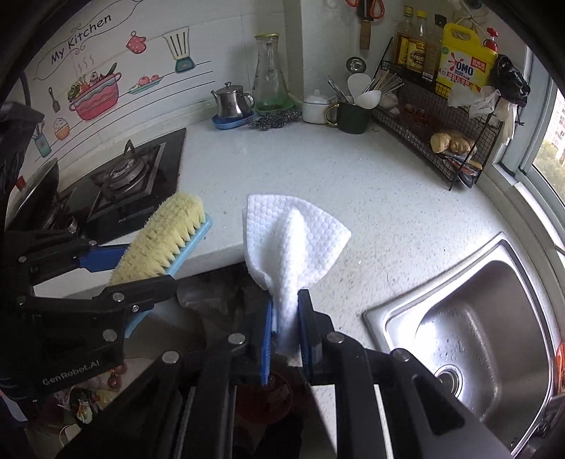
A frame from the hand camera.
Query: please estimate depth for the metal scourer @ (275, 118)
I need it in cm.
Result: 50.2
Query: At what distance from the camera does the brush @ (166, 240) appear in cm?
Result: 12.0
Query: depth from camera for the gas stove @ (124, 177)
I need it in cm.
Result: 38.5
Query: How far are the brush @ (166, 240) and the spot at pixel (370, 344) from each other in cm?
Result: 22.7
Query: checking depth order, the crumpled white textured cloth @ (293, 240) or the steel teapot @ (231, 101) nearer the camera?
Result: crumpled white textured cloth
